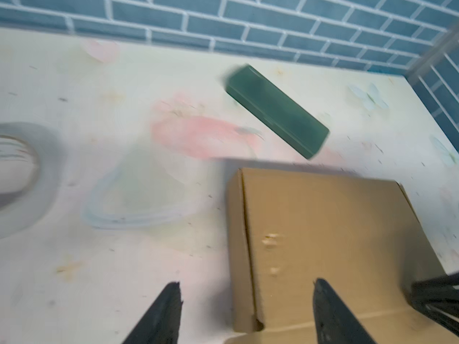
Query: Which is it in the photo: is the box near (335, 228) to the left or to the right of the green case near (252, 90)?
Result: right
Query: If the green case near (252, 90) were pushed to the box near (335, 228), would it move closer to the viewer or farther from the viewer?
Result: closer
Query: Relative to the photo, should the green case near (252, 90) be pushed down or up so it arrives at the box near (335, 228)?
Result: down
